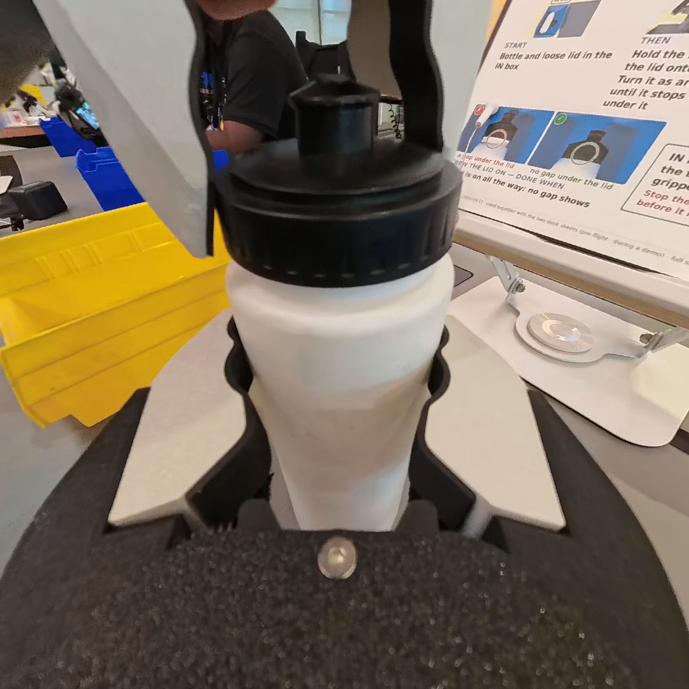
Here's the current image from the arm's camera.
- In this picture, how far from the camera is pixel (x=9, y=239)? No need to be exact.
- around 31 centimetres
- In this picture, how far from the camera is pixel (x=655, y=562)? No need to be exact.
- around 5 centimetres
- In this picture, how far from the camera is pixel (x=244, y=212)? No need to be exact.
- around 7 centimetres
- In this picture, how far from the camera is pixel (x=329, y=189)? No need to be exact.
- around 6 centimetres
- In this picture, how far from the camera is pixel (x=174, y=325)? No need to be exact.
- around 27 centimetres
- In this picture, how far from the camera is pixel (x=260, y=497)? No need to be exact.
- around 22 centimetres
